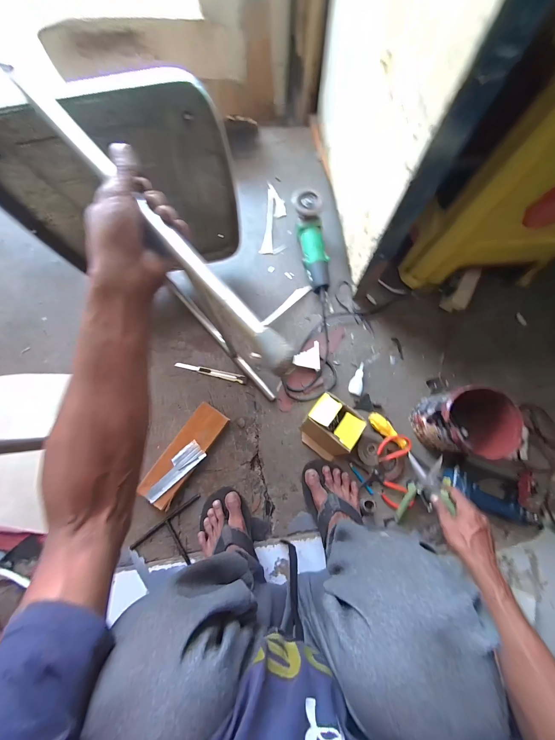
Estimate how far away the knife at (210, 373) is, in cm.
65.5
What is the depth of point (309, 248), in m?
0.661
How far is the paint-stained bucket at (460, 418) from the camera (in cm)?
57.8
